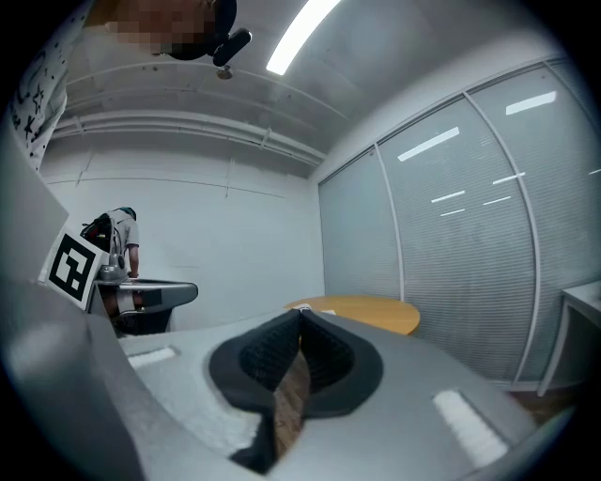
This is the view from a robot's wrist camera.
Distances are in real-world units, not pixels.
Please estimate how far the point at (181, 323) lies from the point at (199, 168). Roughly is fine. Don't use digits. -> Two hundred six centimetres.
Distance from camera: which is greater, the point at (284, 189) or the point at (181, 323)? -> The point at (284, 189).
Compared with the point at (281, 203), is the point at (417, 178) farther from the camera? Yes or no? -> No.
Which is nearer to us in this shot, the point at (285, 145) or the point at (362, 240)? -> The point at (362, 240).
I want to know how far the point at (281, 203) is from the point at (284, 189). Roughly is fine. Don't use digits. -> Twenty-nine centimetres.
Depth to the point at (199, 168), please. Roughly is fine. Don't use digits. -> One hundred sixty-three centimetres.
How far from the point at (362, 240) is the point at (417, 178)? Roughly is fine. Don't use digits. -> Eighty-seven centimetres.
